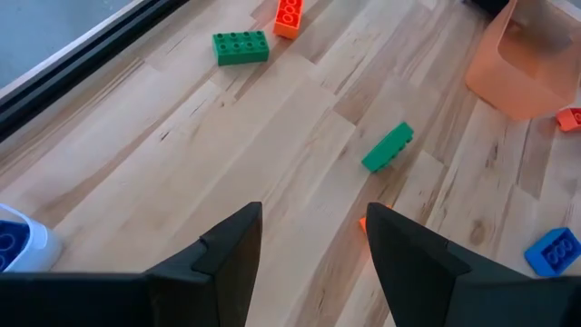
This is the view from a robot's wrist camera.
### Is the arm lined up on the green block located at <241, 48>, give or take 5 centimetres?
No.

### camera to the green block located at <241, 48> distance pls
Roughly 35.6 centimetres.

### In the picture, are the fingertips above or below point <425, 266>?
Above.

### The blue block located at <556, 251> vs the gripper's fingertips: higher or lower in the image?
Lower.

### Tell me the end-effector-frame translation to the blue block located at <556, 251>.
Right by 30.6 centimetres; down by 16.0 centimetres; forward by 19.9 centimetres.

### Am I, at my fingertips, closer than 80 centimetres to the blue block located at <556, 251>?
Yes.

